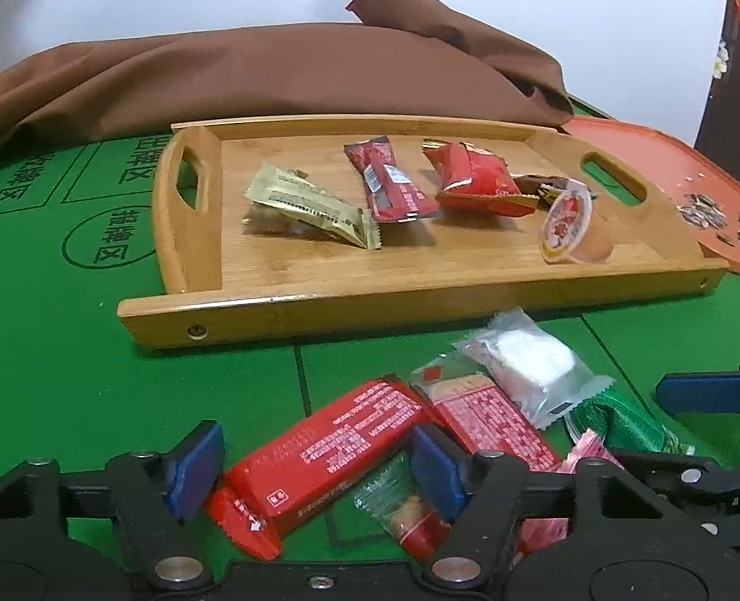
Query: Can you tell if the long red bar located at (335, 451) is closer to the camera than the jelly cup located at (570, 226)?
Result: Yes
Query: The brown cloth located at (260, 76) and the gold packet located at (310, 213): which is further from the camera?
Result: The brown cloth
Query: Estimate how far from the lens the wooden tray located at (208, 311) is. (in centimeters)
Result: About 18.6 centimeters
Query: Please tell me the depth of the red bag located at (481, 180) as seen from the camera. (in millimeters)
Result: About 282 millimeters
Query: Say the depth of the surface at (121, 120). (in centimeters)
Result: About 40.4 centimeters
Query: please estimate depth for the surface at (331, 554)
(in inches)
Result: About 5.4 inches
